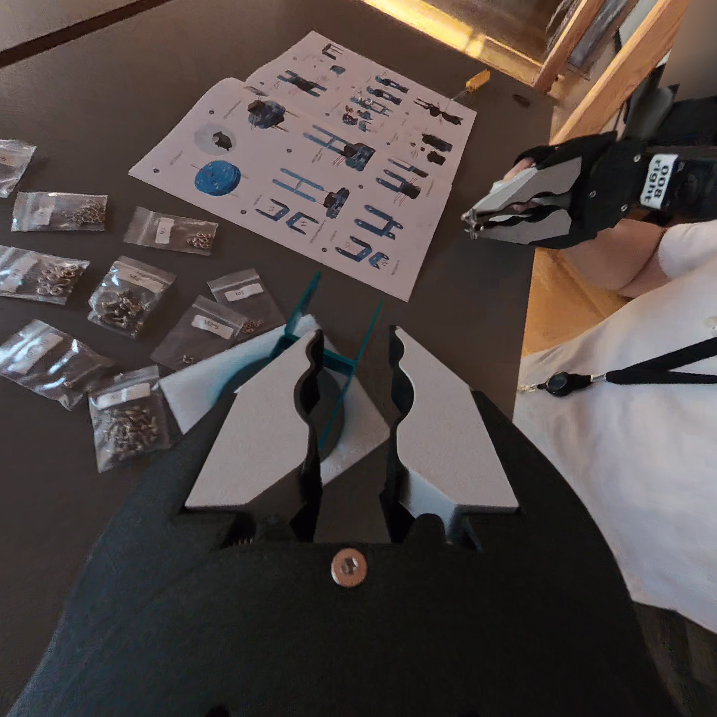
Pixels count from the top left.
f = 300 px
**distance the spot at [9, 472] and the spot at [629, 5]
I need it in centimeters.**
674.0 cm.

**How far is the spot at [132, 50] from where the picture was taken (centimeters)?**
35.0 cm.

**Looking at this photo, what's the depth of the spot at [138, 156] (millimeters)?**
287 mm.

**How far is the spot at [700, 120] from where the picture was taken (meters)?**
1.694 m.

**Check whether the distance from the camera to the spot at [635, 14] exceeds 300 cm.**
Yes.

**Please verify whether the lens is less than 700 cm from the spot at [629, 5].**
Yes.

